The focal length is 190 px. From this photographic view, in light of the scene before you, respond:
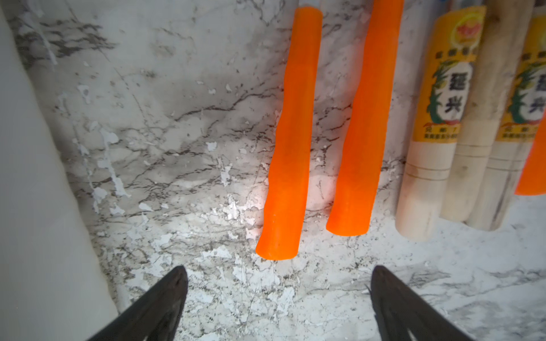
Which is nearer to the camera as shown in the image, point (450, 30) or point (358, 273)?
point (450, 30)

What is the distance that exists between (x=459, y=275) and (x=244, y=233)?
206mm

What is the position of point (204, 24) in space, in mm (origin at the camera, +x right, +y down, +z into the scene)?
(-38, -74, 104)

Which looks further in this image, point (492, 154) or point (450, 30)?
point (492, 154)

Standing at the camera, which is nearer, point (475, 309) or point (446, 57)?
point (446, 57)

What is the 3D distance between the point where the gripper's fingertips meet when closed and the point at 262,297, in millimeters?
95

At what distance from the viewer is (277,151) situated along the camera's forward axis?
119mm

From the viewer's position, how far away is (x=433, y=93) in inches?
4.32

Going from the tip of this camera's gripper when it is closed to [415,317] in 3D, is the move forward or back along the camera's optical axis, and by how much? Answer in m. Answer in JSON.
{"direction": "back", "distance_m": 0.028}

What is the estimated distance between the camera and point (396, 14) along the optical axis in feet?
0.332

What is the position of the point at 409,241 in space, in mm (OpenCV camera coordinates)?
(116, 58, 163)

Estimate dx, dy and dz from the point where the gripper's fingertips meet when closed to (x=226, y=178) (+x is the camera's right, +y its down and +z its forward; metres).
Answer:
(-0.033, -0.045, 0.038)

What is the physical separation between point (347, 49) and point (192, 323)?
24.0cm

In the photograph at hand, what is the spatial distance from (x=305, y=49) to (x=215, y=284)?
17.6 centimetres

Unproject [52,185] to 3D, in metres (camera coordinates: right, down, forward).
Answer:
(-0.123, 0.009, 0.106)

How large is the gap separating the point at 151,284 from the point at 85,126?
12.2cm

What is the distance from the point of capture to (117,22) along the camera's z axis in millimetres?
101

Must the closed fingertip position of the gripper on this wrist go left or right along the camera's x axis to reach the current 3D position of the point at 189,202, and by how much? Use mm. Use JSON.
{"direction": "left", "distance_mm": 61}

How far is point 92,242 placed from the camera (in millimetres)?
142

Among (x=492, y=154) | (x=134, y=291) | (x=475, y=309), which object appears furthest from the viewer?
(x=475, y=309)

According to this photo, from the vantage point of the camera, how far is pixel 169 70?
0.361 ft

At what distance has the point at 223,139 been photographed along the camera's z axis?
0.410 feet

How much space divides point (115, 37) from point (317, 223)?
167 mm

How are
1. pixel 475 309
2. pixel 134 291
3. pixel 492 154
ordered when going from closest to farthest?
pixel 492 154, pixel 134 291, pixel 475 309

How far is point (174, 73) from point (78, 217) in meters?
0.107

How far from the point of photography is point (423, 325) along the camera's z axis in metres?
0.064

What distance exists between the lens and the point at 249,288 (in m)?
0.167
